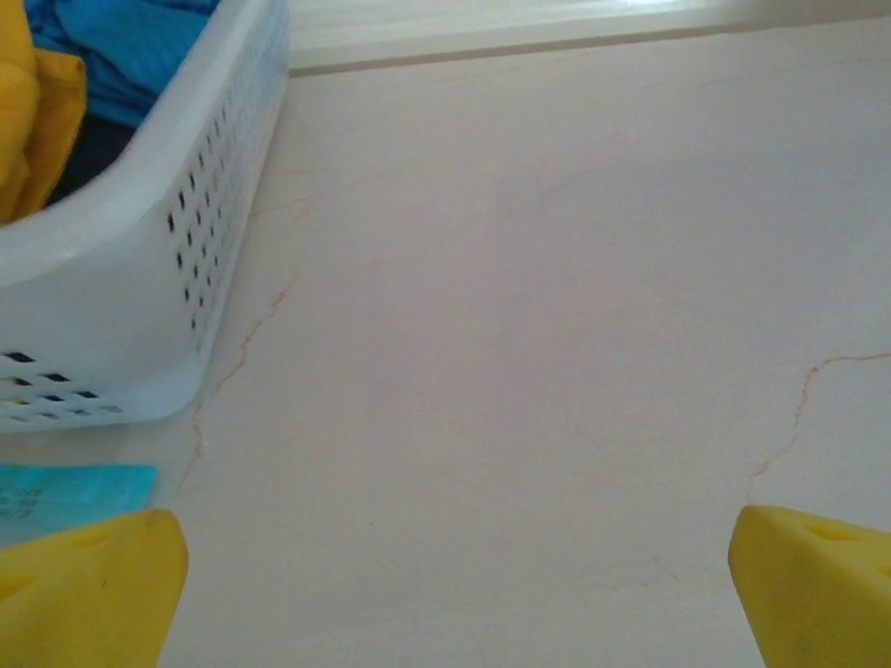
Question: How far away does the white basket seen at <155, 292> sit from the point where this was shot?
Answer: approximately 13.9 cm

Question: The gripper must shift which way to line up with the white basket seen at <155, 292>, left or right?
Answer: left

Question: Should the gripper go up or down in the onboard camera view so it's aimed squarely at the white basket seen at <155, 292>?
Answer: up

